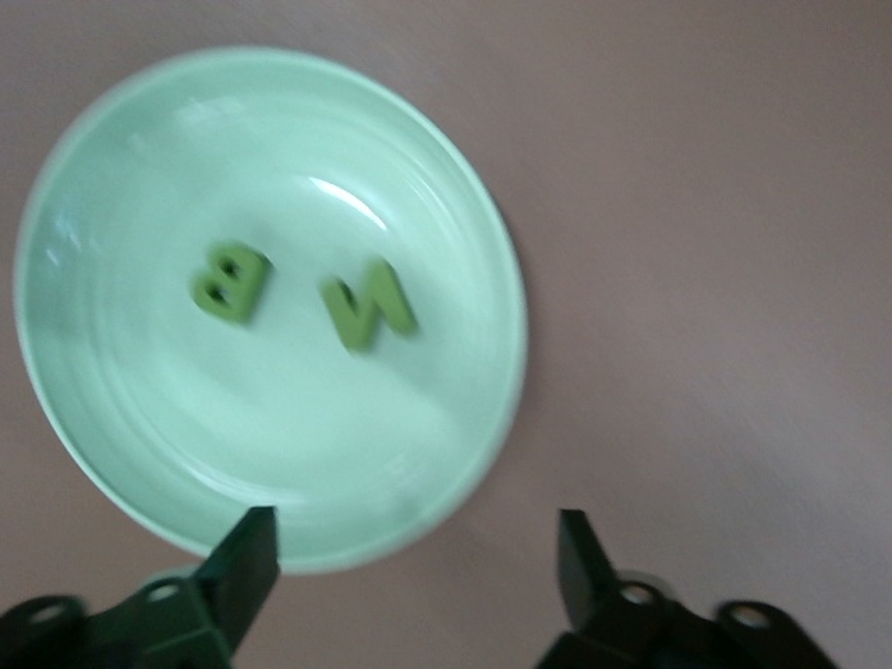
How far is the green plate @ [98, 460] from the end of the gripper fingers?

Around 151 millimetres.

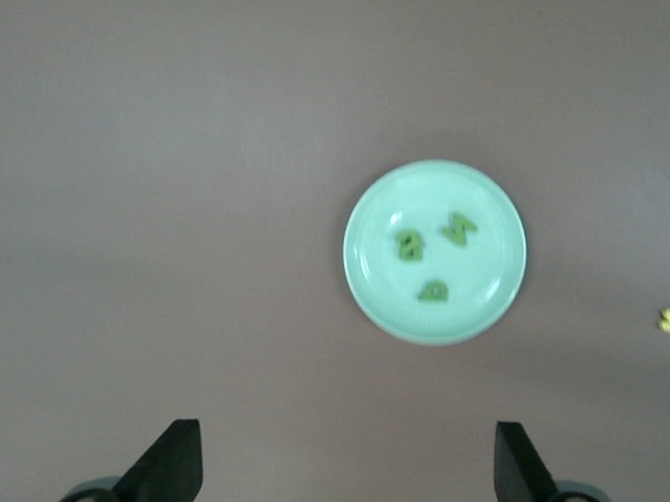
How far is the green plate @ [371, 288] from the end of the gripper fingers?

Around 408 millimetres.

